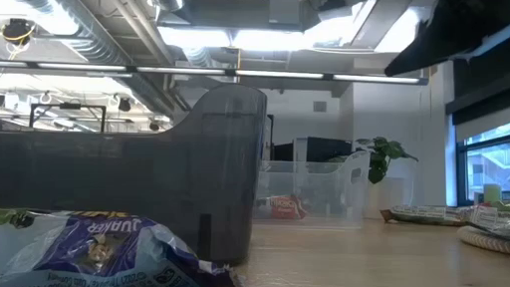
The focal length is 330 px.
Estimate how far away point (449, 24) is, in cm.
33.3
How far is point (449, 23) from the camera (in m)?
0.33
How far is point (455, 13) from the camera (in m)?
0.32
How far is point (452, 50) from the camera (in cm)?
33.8
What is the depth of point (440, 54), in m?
0.34
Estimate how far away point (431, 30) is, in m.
0.34
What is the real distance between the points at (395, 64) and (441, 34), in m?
0.05
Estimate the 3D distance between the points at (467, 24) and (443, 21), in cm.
2.4
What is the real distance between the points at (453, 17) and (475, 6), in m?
0.02
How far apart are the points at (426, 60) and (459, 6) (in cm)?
6.0
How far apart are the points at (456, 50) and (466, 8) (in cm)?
3.9
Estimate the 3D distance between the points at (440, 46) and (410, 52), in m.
0.03
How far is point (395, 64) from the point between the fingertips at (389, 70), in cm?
2.3
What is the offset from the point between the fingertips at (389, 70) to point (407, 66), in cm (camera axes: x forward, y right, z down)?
-2.7, 0.9, 0.3
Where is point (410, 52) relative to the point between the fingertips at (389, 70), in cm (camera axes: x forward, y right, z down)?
-3.2, 1.1, -1.1
